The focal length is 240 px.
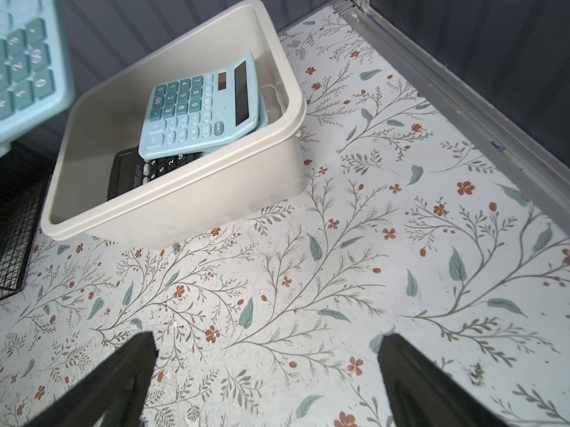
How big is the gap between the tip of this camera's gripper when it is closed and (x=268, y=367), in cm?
20.1

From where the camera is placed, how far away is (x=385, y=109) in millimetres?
350

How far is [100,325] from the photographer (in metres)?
0.34

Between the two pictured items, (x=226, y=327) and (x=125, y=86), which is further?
(x=125, y=86)

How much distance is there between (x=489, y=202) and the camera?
271 millimetres

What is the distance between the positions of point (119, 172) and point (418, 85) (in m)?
0.45

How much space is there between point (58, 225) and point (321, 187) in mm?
298

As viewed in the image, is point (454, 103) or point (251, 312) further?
point (454, 103)

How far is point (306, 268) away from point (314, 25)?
1.453 feet

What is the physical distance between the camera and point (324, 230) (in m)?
0.31

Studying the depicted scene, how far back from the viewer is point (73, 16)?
0.37m

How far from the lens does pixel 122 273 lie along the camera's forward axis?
36.6 centimetres

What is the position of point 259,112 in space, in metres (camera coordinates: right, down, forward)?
(-0.028, -0.101, 0.254)

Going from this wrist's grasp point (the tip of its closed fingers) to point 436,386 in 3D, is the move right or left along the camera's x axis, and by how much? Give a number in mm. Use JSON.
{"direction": "right", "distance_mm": 51}

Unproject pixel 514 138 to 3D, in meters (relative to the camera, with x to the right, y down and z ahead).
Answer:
(0.285, -0.088, 0.317)

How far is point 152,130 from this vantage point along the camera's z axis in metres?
0.27

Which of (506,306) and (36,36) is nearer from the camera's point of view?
(36,36)

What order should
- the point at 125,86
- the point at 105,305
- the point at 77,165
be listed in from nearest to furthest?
the point at 77,165, the point at 125,86, the point at 105,305

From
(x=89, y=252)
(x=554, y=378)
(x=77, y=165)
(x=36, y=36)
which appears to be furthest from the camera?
(x=89, y=252)

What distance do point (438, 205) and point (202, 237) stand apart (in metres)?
0.31

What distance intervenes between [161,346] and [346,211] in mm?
290

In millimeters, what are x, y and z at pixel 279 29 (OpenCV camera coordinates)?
(-13, -371, 511)

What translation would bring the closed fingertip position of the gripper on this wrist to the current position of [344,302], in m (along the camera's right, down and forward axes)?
(0.070, 0.042, 0.174)

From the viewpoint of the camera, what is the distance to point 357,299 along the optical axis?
26.8 cm

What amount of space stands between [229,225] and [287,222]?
0.09 meters

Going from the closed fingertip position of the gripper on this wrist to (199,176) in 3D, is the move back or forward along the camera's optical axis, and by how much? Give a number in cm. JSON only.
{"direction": "forward", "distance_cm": 11.0}

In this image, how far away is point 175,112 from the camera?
10.96 inches
